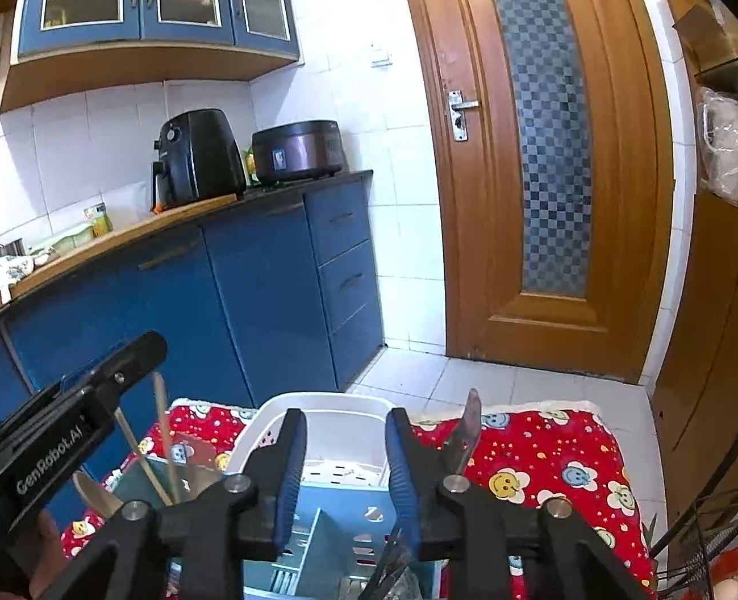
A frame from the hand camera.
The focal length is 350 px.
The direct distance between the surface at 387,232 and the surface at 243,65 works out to 90.1 cm.
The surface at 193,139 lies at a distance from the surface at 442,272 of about 99.0 cm.
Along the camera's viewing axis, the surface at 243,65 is 106.1 cm out.
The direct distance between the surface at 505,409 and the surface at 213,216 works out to 67.5 cm.
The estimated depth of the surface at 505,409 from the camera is 35.1 cm.
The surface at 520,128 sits 97.1 cm from the camera.
